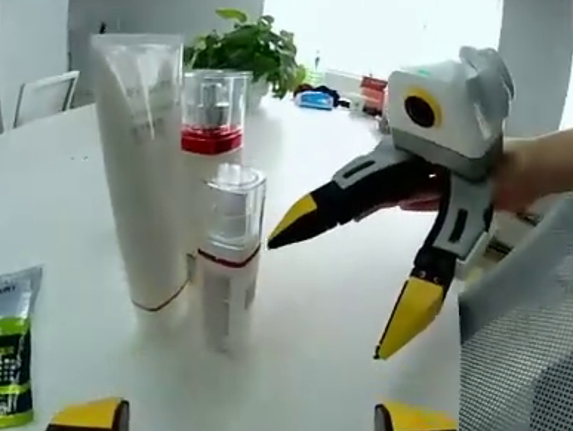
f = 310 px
(1) I want to know how far the potted plant near (246, 49) is from the camera. I need it in inches. Roughly is fine. Answer in JSON.
Solution: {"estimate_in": 33}
(2) Let me know whether the red collar near (212, 135) is farther from the camera than 12 inches. Answer in JSON.
Solution: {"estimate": false}
(3) farther from camera: point (362, 289) or the tall white tube near (142, 165)? Answer in JSON.
Solution: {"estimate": "point (362, 289)"}
(4) nearer the camera? point (359, 251) or point (169, 308)
Answer in JSON.
Solution: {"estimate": "point (169, 308)"}
(5) How far do you reckon the potted plant near (246, 49) is from the red collar near (212, 135) (inches)? Roughly is fine. Answer in JSON.
Solution: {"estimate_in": 32}
